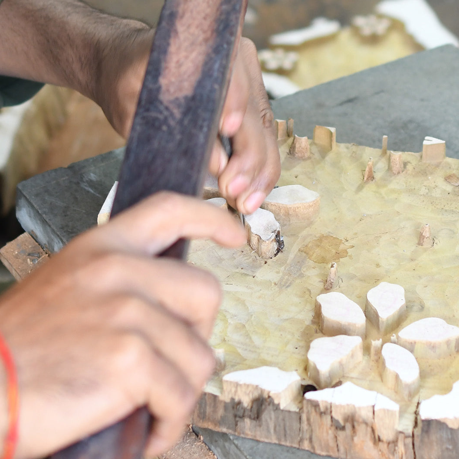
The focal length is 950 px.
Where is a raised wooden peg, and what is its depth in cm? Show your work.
Pixel: (400, 370)
Opposite edges: (387, 343), (411, 398)
Apparent size = √((411 − 387)² + (398 − 343)²) = 60 px
Real size ≈ 3.0 cm
Depth = focal length × real size ÷ apparent size = 950 × 3.0 ÷ 60 = 47.5 cm
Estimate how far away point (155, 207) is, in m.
0.397
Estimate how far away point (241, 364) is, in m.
0.506
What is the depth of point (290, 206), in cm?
59.1
